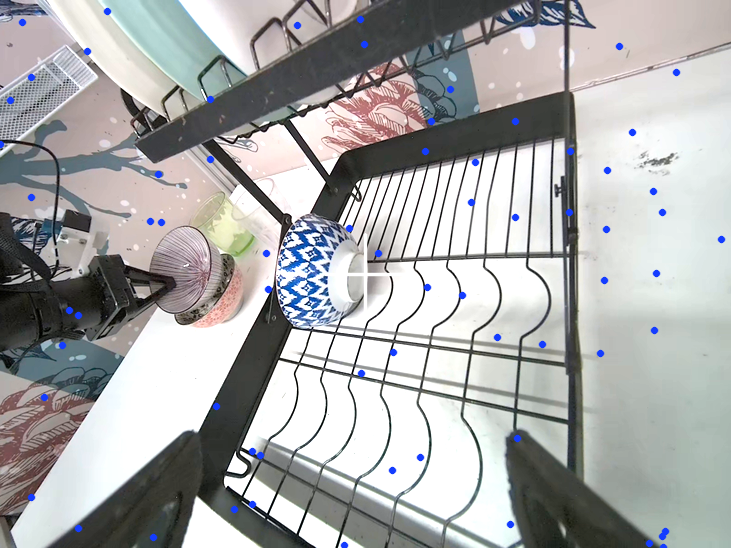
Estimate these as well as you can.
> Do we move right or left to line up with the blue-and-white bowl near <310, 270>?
Left.
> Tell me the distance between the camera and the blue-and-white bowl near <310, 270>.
11.1 inches.
